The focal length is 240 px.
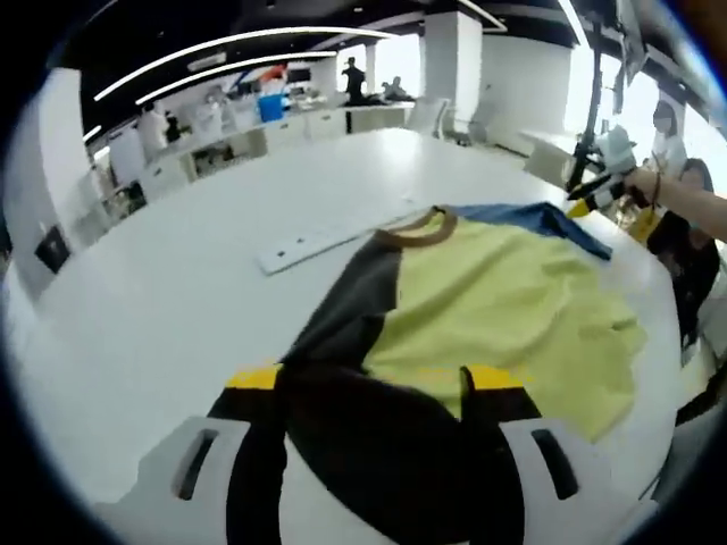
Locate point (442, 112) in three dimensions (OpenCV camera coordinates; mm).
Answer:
(725, -1613, 2058)

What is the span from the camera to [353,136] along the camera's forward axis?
0.809m

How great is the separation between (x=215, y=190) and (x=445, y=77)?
4.270 m

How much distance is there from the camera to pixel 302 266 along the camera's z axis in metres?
0.283

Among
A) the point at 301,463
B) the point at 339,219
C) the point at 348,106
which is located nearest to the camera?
the point at 301,463

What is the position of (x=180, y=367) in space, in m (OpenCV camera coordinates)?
(-0.196, 0.101, 0.171)

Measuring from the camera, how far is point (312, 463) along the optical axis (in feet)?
0.404

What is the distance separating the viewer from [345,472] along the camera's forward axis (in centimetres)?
11.8

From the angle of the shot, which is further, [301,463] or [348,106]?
[348,106]

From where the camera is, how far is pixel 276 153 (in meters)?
0.691

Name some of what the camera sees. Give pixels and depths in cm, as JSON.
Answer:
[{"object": "flat white template strip", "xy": [324, 240], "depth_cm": 32.0}, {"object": "brown collar", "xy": [419, 231], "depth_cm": 32.9}, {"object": "shirt", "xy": [500, 307], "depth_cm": 22.9}, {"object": "blue sleeve", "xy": [546, 221], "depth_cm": 35.5}, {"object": "white table", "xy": [182, 284], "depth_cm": 25.8}]

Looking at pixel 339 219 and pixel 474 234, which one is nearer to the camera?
pixel 474 234

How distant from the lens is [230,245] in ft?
1.043

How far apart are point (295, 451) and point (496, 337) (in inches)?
7.88

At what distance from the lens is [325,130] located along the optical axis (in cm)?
196.8

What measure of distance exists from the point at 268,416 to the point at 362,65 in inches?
255.42

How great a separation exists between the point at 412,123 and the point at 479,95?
3049 mm

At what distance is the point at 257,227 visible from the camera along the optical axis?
0.352m
